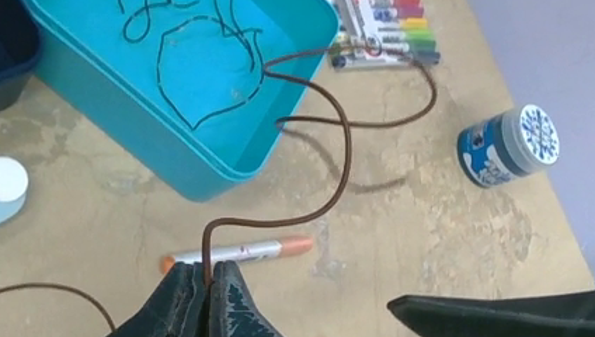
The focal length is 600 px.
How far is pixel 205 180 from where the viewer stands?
0.389 metres

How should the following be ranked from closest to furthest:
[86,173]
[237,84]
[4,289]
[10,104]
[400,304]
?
[400,304] → [4,289] → [10,104] → [86,173] → [237,84]

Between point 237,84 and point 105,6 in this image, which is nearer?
point 105,6

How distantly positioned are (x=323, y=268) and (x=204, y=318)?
1.223 feet

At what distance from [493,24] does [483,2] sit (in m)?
0.029

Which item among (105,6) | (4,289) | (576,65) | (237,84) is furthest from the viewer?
(576,65)

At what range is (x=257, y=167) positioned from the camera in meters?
0.388

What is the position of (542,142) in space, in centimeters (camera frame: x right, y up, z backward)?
(22.5, 2.4, -58.0)

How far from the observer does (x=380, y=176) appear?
541mm

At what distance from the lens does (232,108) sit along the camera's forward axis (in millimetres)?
458

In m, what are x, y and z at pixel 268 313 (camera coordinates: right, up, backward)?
(-0.021, -0.103, -0.428)

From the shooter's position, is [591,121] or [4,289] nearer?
[4,289]

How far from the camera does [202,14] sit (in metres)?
0.471

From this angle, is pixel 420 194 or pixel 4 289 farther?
pixel 420 194

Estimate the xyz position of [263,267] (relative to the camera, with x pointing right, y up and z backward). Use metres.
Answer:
(-0.026, -0.072, -0.438)

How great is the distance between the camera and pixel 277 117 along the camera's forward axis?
1.474 feet

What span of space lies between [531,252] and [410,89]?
212 mm

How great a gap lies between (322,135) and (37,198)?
0.244m

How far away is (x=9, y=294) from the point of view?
1.074 ft

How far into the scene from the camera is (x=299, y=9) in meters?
0.490

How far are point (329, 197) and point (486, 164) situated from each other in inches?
7.28

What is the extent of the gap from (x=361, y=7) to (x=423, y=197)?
0.608ft

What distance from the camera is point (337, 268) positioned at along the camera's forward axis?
47.9 cm
